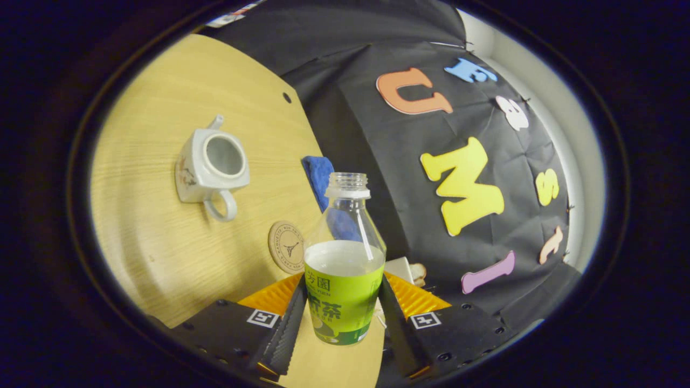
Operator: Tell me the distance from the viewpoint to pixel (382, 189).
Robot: 0.628 meters
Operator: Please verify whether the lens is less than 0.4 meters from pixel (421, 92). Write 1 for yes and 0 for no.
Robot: 0
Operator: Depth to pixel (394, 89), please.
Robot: 0.629 meters
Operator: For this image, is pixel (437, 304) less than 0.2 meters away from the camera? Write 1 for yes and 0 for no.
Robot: 1
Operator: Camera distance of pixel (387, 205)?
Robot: 0.621 meters
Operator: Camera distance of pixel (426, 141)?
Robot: 0.607 meters
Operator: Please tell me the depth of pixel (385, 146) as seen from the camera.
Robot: 0.632 meters
